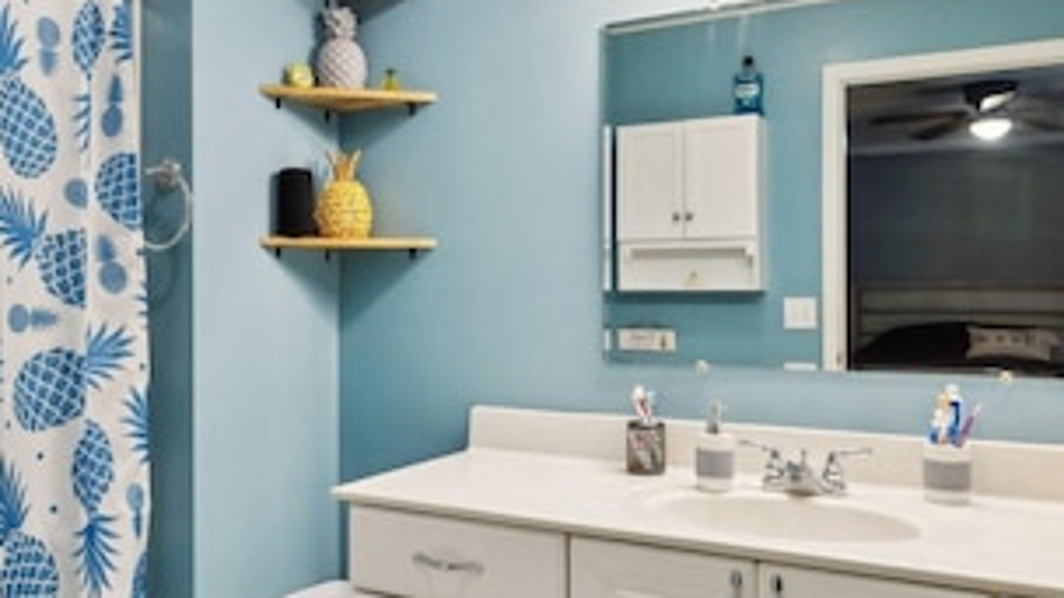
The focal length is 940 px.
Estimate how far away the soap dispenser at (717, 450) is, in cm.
181.7
